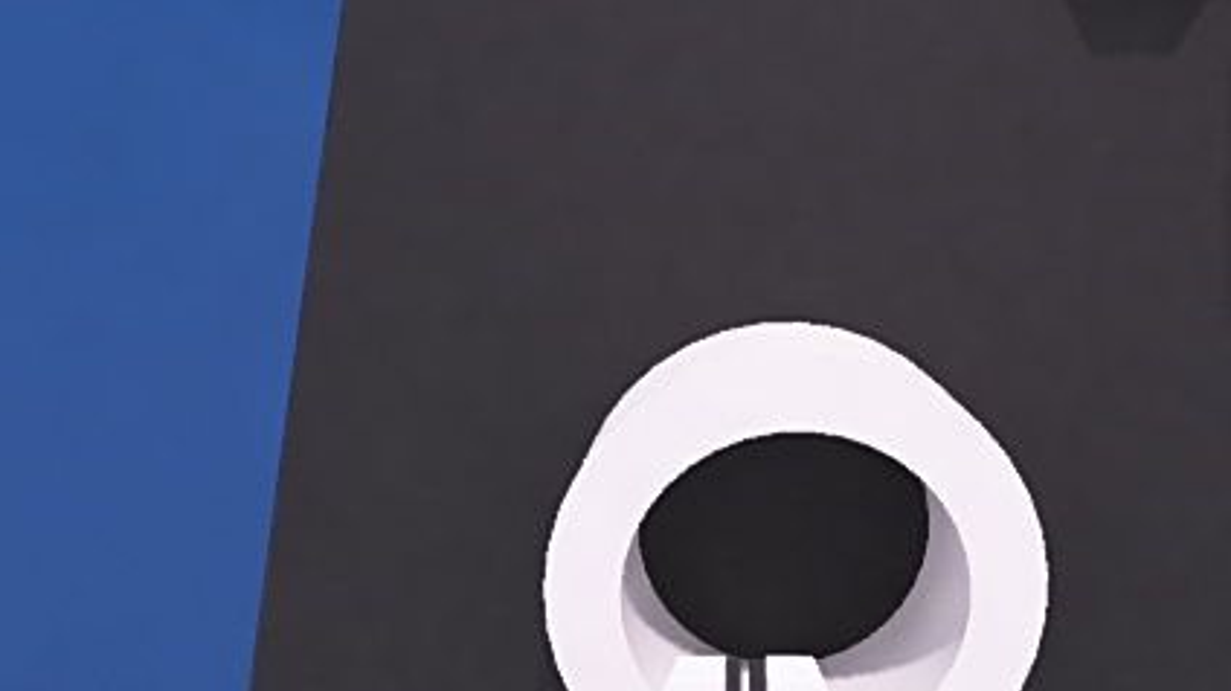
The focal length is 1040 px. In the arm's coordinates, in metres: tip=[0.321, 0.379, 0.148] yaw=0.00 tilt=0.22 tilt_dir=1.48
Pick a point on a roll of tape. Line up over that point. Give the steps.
Roll of tape: pixel (881, 680)
Spot straight below the gripper: (735, 436)
Gap right in the image ~ 0.036 m
Gap up in the image ~ -0.067 m
Image right, in the arm's axes = (cos(yaw), sin(yaw)) = (cos(0.00), sin(0.00)) = (1.000, 0.000)
Image up, in the arm's axes = (-sin(yaw), cos(yaw)) = (0.000, 1.000)
Move = gap right * image right + gap up * image up = 0.036 * (1.000, 0.000) + (-0.067) * (0.000, 1.000) = (0.036, -0.067) m
New position = tip + move = (0.321, 0.379) + (0.036, -0.067) = (0.357, 0.312) m
Distance to move = sqrt(0.036**2 + (-0.067)**2) = 0.076 m
Lined up before moving (within 0.02 m)? 0.076 >= 0.02, so no
